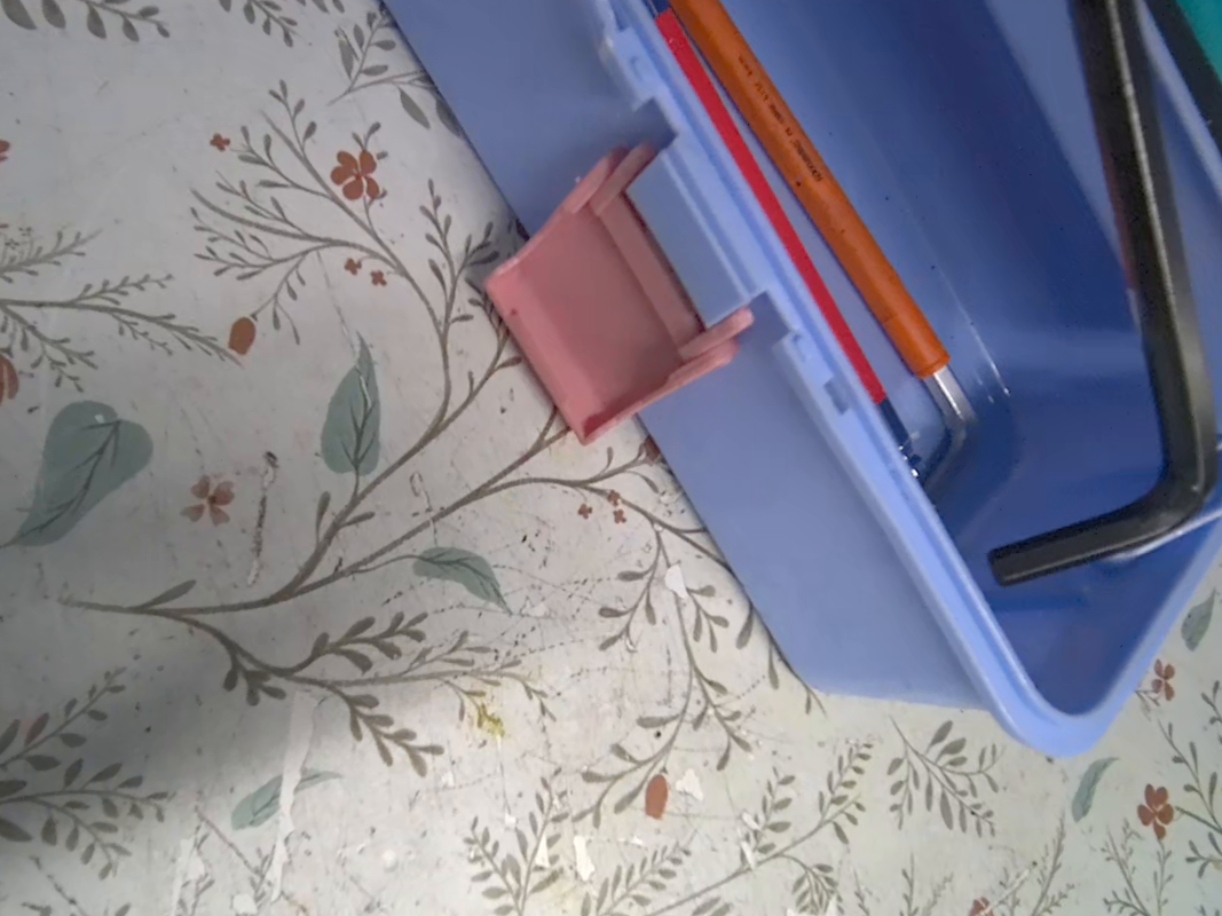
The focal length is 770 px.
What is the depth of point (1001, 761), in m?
0.259
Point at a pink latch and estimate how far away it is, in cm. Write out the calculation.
Location: (592, 302)
Endpoints: (560, 205), (671, 391)
Apparent span = sqrt((671 - 560)^2 + (391 - 205)^2) = 217 px
Actual span: about 4.7 cm
Distance = focal length * actual span / apparent span = 770 * 4.7 / 217 = 16.7 cm
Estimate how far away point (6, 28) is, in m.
0.171
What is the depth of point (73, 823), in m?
0.158
